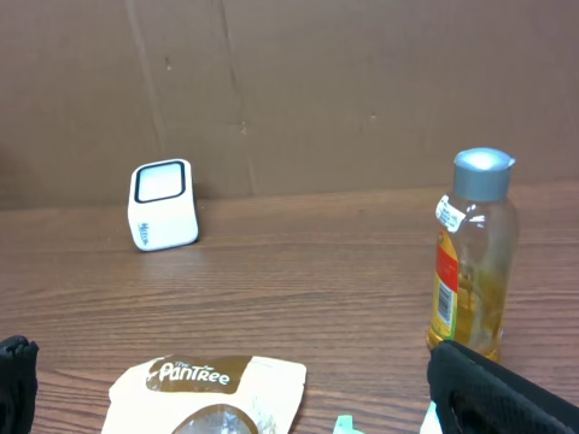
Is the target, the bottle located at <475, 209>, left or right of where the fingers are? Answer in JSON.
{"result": "right"}
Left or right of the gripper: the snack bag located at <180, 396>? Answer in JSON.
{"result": "left"}
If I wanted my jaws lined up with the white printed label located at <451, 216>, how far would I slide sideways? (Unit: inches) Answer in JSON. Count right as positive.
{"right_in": 5.2}
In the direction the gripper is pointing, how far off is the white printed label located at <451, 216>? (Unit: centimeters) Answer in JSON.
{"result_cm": 15.6}
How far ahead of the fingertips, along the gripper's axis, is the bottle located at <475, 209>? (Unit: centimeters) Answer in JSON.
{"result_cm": 15.0}
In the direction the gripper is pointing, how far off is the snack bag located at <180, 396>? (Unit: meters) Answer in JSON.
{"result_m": 0.122}
